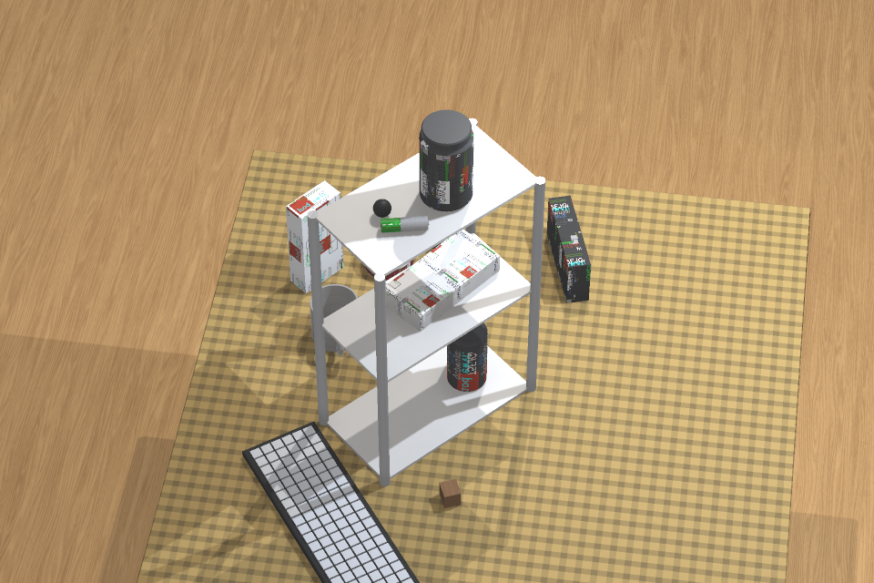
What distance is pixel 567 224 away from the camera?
14.200 ft

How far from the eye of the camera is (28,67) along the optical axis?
18.930 ft

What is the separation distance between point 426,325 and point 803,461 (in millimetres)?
1327

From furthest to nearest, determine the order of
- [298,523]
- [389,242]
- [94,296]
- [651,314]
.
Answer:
[94,296] → [651,314] → [298,523] → [389,242]

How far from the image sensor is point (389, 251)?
12.277ft

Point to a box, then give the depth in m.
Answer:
(300, 237), 4.245 m

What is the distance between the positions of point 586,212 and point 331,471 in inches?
28.54

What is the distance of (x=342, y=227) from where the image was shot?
3.774 metres

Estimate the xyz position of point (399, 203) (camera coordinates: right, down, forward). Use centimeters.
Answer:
(-5.7, -13.1, 380.6)

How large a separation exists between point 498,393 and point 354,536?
377mm

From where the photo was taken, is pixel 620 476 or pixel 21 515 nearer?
pixel 620 476

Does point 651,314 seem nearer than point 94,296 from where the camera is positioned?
Yes

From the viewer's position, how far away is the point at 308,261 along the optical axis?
14.094ft

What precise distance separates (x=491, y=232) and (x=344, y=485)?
0.613 meters

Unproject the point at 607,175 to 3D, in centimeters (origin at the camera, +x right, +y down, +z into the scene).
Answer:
(37.2, -25.3, 554.7)

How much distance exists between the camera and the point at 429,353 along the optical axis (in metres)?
3.933

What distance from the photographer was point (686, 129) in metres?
5.639

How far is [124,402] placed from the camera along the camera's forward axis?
5.130m
